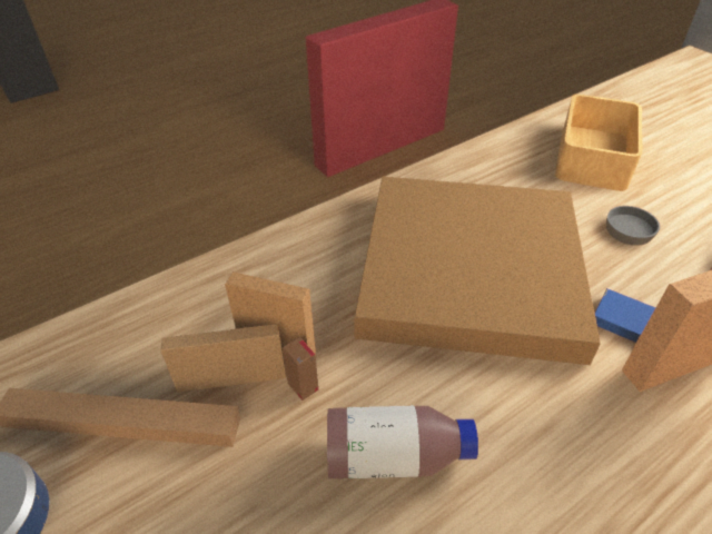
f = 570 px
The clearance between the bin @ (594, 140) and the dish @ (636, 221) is 0.047 m.
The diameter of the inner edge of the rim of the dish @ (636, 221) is 0.052 m.
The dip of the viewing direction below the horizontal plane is 45 deg.
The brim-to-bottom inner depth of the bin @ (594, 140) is 0.047 m.
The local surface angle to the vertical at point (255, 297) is 1 deg.
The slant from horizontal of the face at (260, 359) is 90 deg.
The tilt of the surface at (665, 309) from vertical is 0 deg.
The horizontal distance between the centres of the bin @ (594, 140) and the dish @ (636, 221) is 0.147 m.
